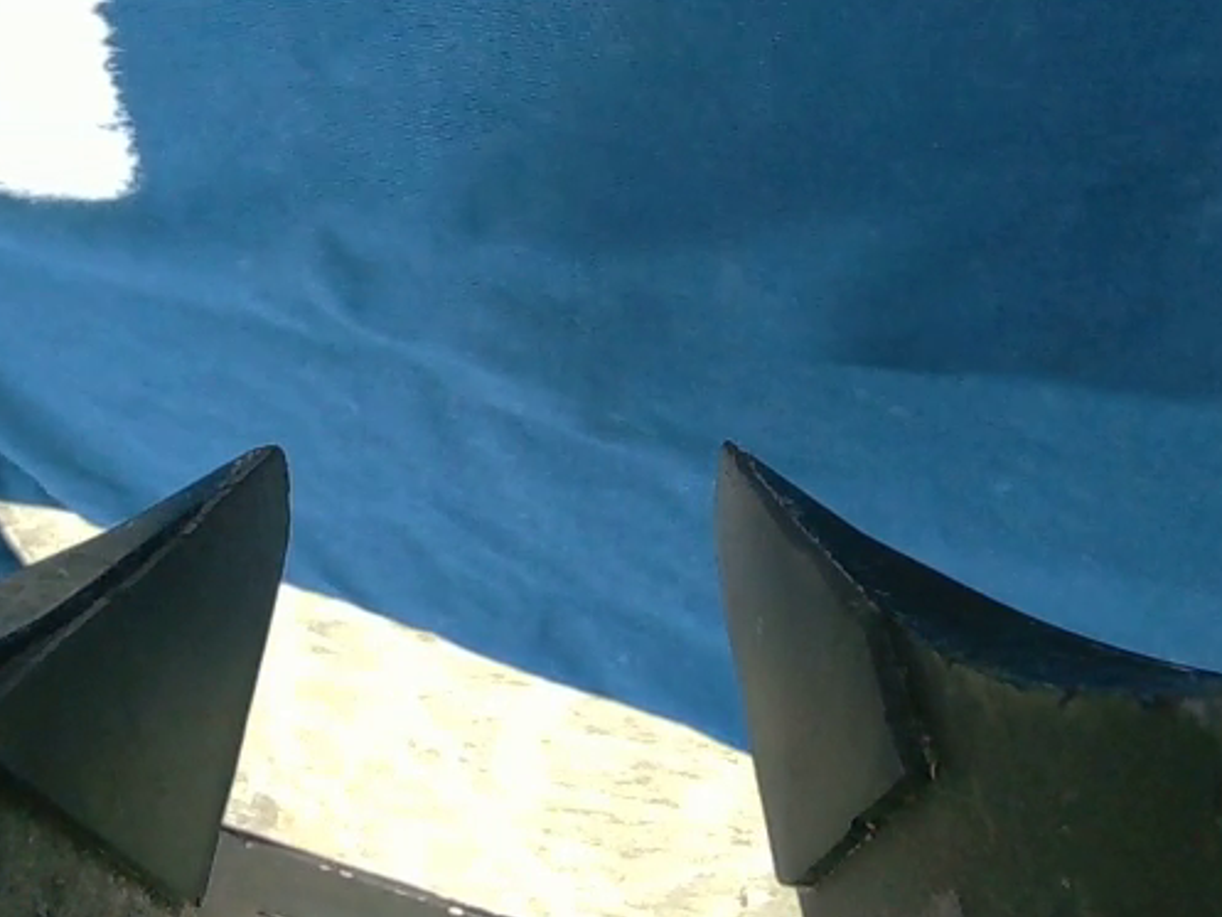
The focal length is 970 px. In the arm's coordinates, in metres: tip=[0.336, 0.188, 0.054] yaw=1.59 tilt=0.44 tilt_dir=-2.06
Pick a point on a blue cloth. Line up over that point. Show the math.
Blue cloth: at (601, 124)
Spot straight below the gripper: (579, 337)
Offset right in the picture ~ 0.002 m
Offset up in the picture ~ 0.042 m
Picture right, in the arm's axes = (cos(yaw), sin(yaw)) = (cos(1.59), sin(1.59)) = (-0.019, 1.000)
Picture up, in the arm's axes = (-sin(yaw), cos(yaw)) = (-1.000, -0.019)
Move = offset right * picture right + offset up * picture up = 0.002 * (-0.019, 1.000) + 0.042 * (-1.000, -0.019) = (-0.042, 0.001) m
Target = tip + move = (0.336, 0.188) + (-0.042, 0.001) = (0.294, 0.189) m
Distance to move = sqrt((-0.042)**2 + 0.001**2) = 0.042 m
Lined up already (within 0.02 m)? 0.042 >= 0.02, so no
